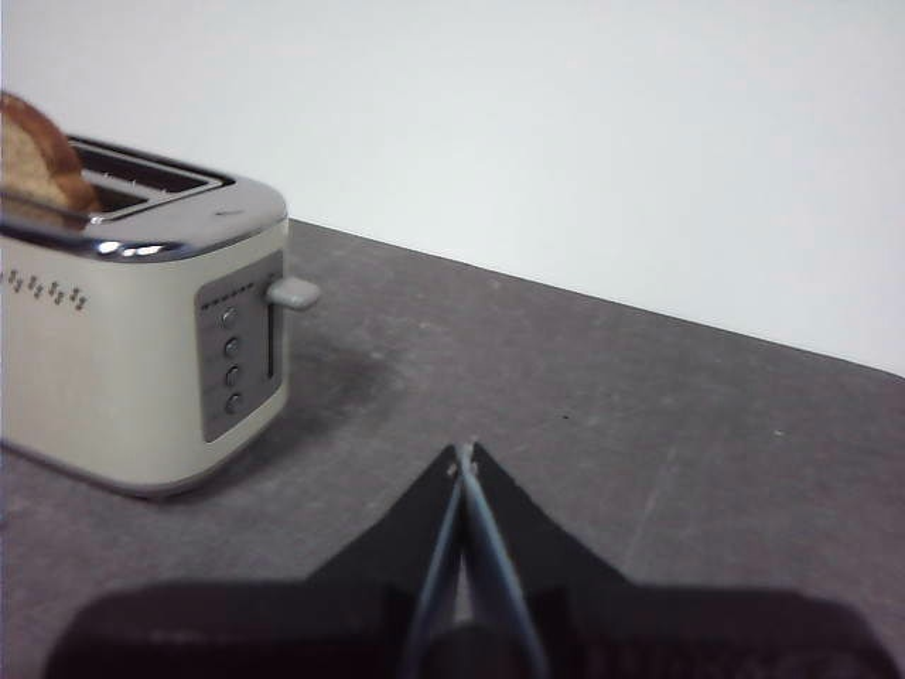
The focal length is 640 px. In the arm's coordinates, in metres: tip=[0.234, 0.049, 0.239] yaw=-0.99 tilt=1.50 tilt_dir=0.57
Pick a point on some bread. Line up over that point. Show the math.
Bread: at (43, 169)
Going straight down, the gripper lands: below the image
Offset right in the image ≈ -0.232 m
Offset up in the image ≈ 0.260 m
Image right, in the arm's axes = (cos(yaw), sin(yaw)) = (cos(-0.99), sin(-0.99)) = (0.549, -0.836)
Image up, in the arm's axes = (-sin(yaw), cos(yaw)) = (0.836, 0.549)
Move = offset right · image right + offset up · image up = -0.232 · (0.549, -0.836) + 0.260 · (0.836, 0.549) = (0.090, 0.337) m
New position = tip + move = (0.234, 0.049) + (0.090, 0.337) = (0.324, 0.386) m
Length of the move = √(0.090² + 0.337²) = 0.349 m
Lined up before moving (within 0.02 m)? 0.349 ≥ 0.02, so no
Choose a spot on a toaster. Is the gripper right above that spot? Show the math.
Toaster: at (146, 367)
Going straight down, the gripper lands: below the image
Offset right in the image ≈ -0.156 m
Offset up in the image ≈ 0.214 m
Image right, in the arm's axes = (cos(yaw), sin(yaw)) = (cos(-0.99), sin(-0.99)) = (0.549, -0.836)
Image up, in the arm's axes = (-sin(yaw), cos(yaw)) = (0.836, 0.549)
Move = offset right · image right + offset up · image up = -0.156 · (0.549, -0.836) + 0.214 · (0.836, 0.549) = (0.093, 0.248) m
New position = tip + move = (0.234, 0.049) + (0.093, 0.248) = (0.327, 0.297) m
Length of the move = √(0.093² + 0.248²) = 0.265 m
Lined up (within 0.02 m)? 0.265 ≥ 0.02, so no
